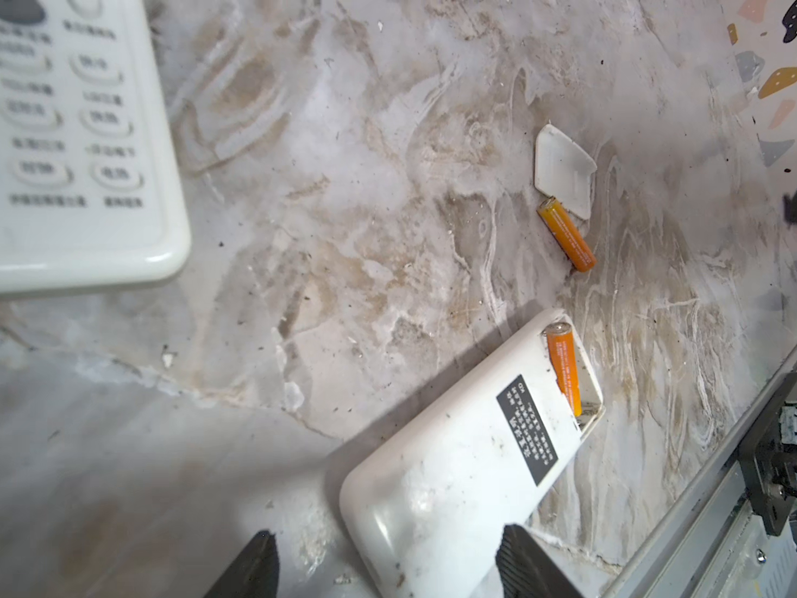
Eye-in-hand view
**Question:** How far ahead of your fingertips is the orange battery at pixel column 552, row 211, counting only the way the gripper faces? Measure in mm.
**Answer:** Approximately 138 mm

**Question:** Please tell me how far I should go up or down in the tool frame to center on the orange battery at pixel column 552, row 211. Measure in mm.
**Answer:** 59 mm up

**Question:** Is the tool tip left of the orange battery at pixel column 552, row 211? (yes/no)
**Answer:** Yes

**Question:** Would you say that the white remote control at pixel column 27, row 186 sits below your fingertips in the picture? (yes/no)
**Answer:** No

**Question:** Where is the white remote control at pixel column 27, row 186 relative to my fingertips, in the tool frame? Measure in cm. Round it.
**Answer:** 7 cm left, 8 cm up, 2 cm forward

